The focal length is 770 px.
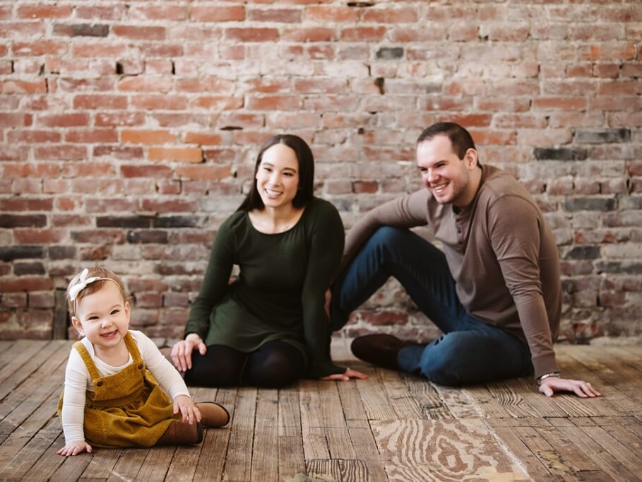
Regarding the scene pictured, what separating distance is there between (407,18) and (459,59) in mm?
300

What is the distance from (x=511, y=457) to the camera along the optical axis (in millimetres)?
2079

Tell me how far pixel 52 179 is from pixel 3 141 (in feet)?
0.90

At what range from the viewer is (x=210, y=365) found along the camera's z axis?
2.78 meters

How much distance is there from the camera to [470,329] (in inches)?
118

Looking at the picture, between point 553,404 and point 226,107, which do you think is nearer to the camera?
point 553,404

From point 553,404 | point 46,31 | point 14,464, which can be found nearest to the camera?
point 14,464

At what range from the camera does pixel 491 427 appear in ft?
7.68

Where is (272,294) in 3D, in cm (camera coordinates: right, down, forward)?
(-19, 21, 300)

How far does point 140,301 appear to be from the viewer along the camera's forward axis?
3.55 metres

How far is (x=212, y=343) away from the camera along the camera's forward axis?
2.86 m

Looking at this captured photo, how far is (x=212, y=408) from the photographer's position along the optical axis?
2316 millimetres

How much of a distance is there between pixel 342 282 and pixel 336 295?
0.06 meters

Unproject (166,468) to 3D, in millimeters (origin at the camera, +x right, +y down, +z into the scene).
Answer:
(-406, 596, 2003)

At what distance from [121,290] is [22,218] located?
1599 millimetres

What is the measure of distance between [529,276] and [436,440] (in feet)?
2.50

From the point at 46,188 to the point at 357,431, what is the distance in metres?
1.97

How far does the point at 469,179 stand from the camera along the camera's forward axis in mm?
2814

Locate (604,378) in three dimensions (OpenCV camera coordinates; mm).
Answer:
(1090, 527, 2952)

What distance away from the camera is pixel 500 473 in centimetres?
197

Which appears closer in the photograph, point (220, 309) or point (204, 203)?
point (220, 309)

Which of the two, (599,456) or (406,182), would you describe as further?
(406,182)

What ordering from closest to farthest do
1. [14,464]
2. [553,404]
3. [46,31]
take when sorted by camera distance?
[14,464] → [553,404] → [46,31]
